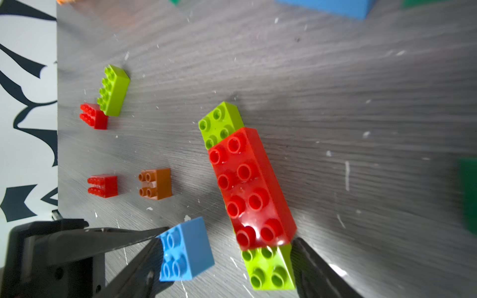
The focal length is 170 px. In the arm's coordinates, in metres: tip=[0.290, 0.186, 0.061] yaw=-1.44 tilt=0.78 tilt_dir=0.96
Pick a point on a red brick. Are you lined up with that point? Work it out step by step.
Red brick: pixel (247, 188)
Going straight down, the gripper lands at: (241, 237)
Gap right in the picture ~ 0.002 m
Gap up in the picture ~ 0.028 m
Picture right, in the arm's axes = (cos(yaw), sin(yaw)) = (cos(-1.44), sin(-1.44)) = (0.130, -0.991)
Picture up, in the arm's axes = (-sin(yaw), cos(yaw)) = (0.991, 0.130)
Move = gap right * picture right + gap up * picture up = 0.002 * (0.130, -0.991) + 0.028 * (0.991, 0.130) = (0.028, 0.002) m
Target = tip + move = (0.290, 0.186) + (0.028, 0.002) = (0.318, 0.188) m
Length of the move = sqrt(0.028**2 + 0.002**2) = 0.028 m
Lined up (within 0.02 m)? 0.028 >= 0.02, so no
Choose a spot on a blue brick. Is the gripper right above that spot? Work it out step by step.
Blue brick: pixel (186, 249)
Going straight down, the gripper lands at: (241, 237)
Gap right in the picture ~ -0.030 m
Gap up in the picture ~ -0.009 m
Picture right, in the arm's axes = (cos(yaw), sin(yaw)) = (cos(-1.44), sin(-1.44)) = (0.130, -0.991)
Picture up, in the arm's axes = (-sin(yaw), cos(yaw)) = (0.991, 0.130)
Move = gap right * picture right + gap up * picture up = -0.030 * (0.130, -0.991) + (-0.009) * (0.991, 0.130) = (-0.013, 0.029) m
Target = tip + move = (0.290, 0.186) + (-0.013, 0.029) = (0.277, 0.215) m
Length of the move = sqrt((-0.013)**2 + 0.029**2) = 0.032 m
Lined up (within 0.02 m)? 0.032 >= 0.02, so no
